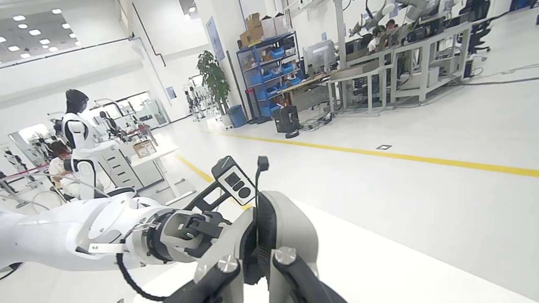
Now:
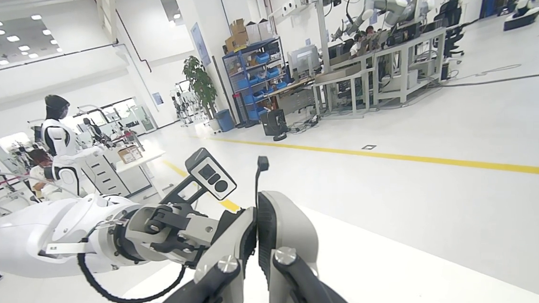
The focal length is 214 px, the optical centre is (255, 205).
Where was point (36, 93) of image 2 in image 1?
[55, 86]
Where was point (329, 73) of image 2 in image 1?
[345, 69]
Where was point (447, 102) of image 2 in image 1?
[469, 102]
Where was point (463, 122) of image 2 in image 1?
[485, 123]
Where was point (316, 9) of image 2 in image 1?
[334, 2]
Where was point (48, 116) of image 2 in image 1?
[68, 109]
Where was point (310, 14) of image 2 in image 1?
[327, 7]
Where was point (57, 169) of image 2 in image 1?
[75, 161]
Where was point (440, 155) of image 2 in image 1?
[459, 157]
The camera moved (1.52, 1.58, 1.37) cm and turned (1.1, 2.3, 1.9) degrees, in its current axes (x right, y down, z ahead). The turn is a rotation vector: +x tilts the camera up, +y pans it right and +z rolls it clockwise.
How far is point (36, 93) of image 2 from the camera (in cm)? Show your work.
Match in image 1: (55, 86)
Lens distortion: small
Without the rotation = (55, 86) rotated by (-1.1, -2.3, -1.9) degrees = (37, 94)
Disparity in x = 37 - 36 = 1 px, too small to triangulate
Depth by eye ~ 491.4 cm
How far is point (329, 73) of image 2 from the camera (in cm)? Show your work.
Match in image 1: (345, 69)
Lens distortion: small
Without the rotation = (345, 69) rotated by (-1.1, -2.3, -1.9) degrees = (330, 74)
Disparity in x = 330 - 329 = 1 px, too small to triangulate
Depth by eye ~ 347.3 cm
